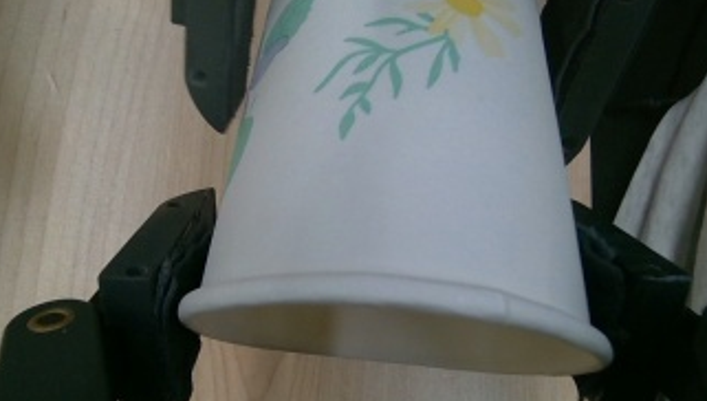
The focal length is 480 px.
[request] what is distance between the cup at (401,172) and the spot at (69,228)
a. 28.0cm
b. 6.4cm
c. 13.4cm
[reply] c
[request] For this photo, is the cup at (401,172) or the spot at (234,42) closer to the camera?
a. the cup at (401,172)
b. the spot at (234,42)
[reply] a
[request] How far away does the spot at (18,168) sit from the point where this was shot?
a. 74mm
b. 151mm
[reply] b
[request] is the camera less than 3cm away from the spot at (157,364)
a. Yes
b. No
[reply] b
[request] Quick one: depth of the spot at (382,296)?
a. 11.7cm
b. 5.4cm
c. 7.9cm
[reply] b
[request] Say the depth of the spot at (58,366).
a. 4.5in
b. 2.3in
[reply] b
